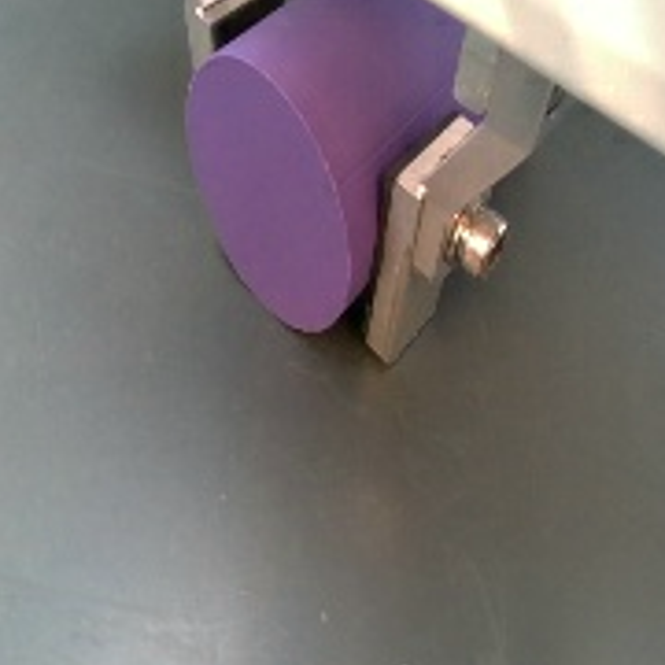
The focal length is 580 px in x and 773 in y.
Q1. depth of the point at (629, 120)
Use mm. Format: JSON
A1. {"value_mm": 71}

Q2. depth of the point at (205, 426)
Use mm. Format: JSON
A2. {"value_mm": 125}

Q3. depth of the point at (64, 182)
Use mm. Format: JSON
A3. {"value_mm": 160}

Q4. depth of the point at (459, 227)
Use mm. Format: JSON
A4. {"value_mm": 112}

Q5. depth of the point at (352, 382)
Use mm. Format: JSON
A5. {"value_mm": 134}

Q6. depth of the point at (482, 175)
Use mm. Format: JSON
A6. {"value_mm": 108}

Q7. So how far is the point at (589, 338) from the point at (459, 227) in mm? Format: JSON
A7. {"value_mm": 53}

